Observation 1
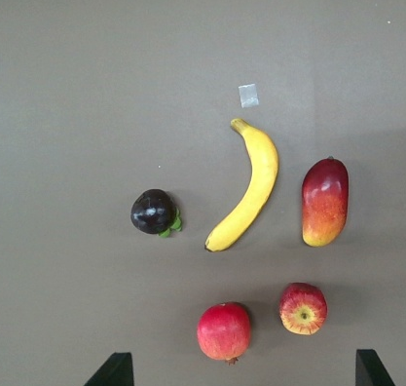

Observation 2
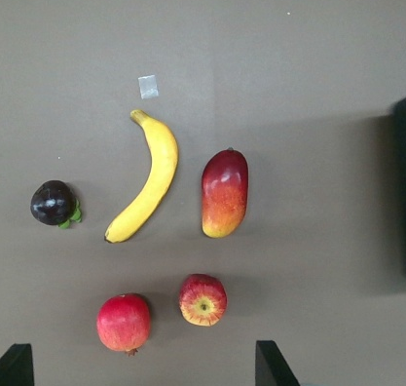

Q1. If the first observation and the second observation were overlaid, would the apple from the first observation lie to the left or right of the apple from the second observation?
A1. Right

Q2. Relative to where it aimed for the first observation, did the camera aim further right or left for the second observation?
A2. Right

